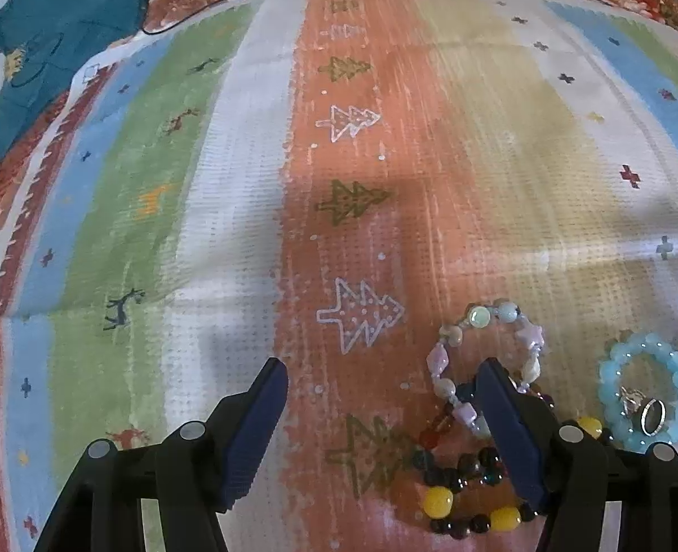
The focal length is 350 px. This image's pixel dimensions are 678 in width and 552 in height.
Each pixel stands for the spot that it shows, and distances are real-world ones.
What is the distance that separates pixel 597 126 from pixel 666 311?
14.8 centimetres

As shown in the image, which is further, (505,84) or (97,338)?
(505,84)

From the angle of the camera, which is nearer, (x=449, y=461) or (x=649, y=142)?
(x=449, y=461)

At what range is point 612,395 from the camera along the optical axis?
125 millimetres

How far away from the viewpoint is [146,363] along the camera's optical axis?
0.554 ft

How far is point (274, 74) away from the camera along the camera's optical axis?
0.254m

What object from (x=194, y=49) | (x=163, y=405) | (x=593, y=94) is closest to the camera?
(x=163, y=405)

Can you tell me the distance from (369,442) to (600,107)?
0.971 ft

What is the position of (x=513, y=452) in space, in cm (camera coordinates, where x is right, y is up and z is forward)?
(4.5, -4.8, 7.5)

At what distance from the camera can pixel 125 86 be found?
319 mm

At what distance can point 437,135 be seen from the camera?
0.204m

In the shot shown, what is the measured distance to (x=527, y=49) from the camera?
0.238m

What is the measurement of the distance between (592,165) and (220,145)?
0.259 m

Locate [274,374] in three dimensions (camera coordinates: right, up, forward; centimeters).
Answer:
(-2.2, -3.3, 11.1)

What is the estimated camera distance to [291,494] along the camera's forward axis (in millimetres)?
134

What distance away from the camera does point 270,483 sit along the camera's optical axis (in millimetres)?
137

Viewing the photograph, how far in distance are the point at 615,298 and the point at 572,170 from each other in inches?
3.47

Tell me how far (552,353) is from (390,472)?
0.313 feet

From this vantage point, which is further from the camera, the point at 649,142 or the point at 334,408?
the point at 649,142

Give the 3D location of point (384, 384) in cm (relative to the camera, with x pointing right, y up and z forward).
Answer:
(2.0, -4.9, 15.2)

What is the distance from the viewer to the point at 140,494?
2.50 inches

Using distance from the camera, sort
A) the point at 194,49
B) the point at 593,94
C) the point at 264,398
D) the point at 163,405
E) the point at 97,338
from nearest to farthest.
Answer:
the point at 264,398 < the point at 163,405 < the point at 97,338 < the point at 593,94 < the point at 194,49

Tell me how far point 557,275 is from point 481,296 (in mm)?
46
